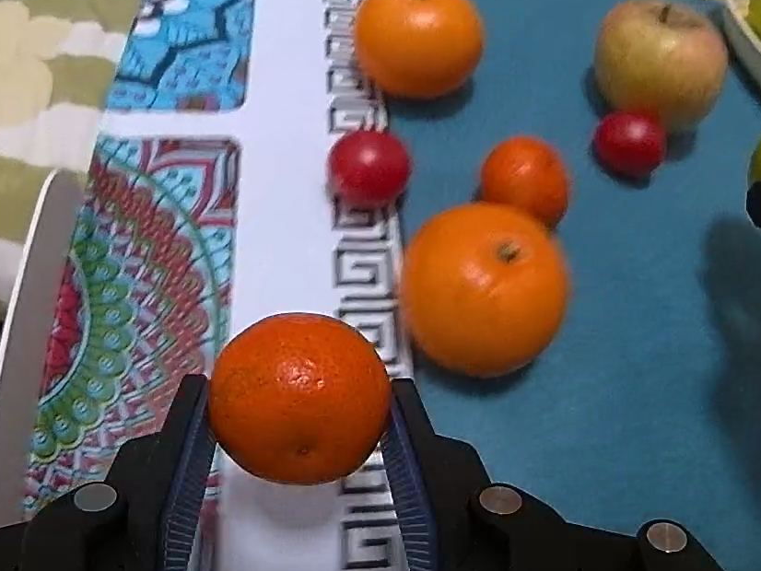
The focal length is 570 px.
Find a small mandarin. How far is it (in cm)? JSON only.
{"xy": [299, 399], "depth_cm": 10.2}
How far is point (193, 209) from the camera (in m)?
0.22
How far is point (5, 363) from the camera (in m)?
0.15
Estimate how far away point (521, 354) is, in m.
0.17
